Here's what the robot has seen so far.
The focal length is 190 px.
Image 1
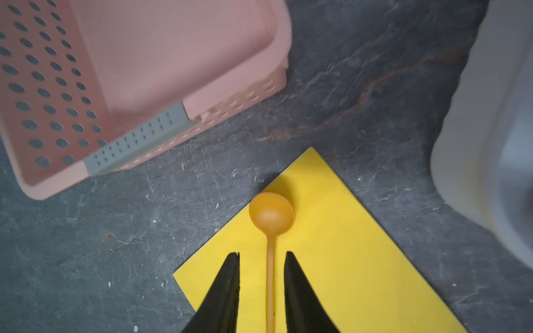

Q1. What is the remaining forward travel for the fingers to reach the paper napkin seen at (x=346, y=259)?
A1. 1.8 inches

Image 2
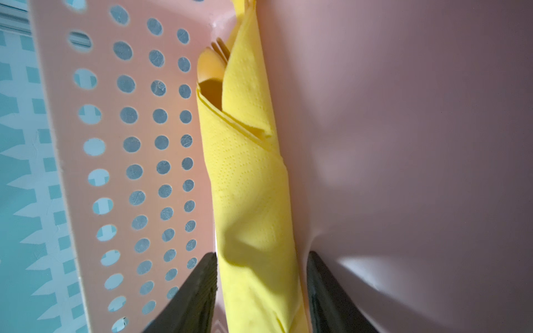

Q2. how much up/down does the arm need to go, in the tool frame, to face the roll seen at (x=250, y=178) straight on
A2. up by 1.6 inches

